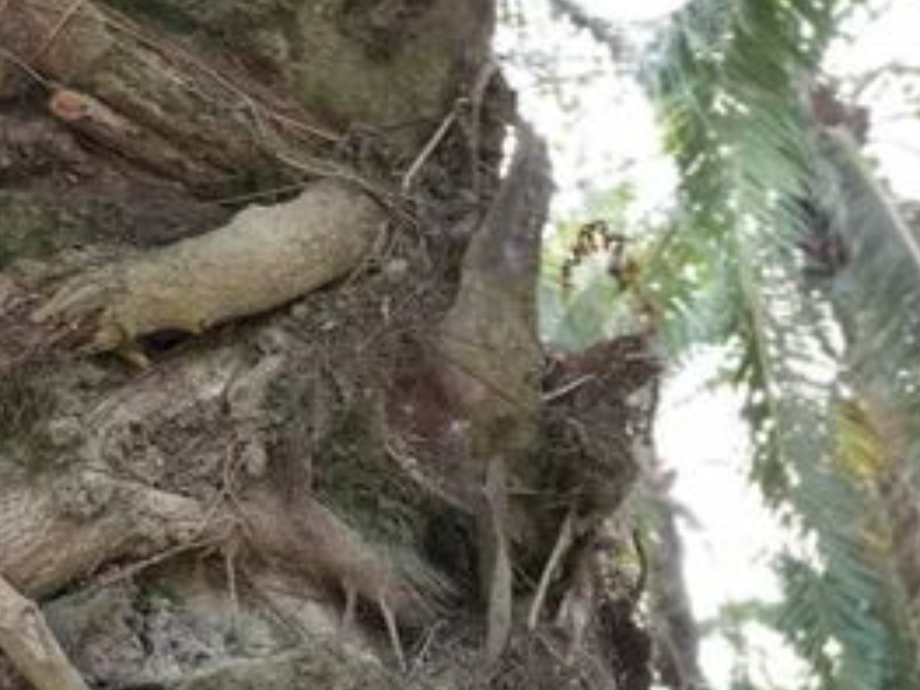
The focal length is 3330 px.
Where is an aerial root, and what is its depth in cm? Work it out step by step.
Pixel: (222, 271)
Opposite edges: (54, 327), (383, 215)
Apparent size = sqrt((383 - 54)^2 + (327 - 215)^2) = 348 px
True size ≈ 19.0 cm
Distance from the camera = focal length * true size / apparent size = 3330 * 19.0 / 348 = 181.8 cm
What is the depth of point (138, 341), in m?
1.795
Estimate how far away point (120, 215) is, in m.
1.887
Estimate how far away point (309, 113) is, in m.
1.985
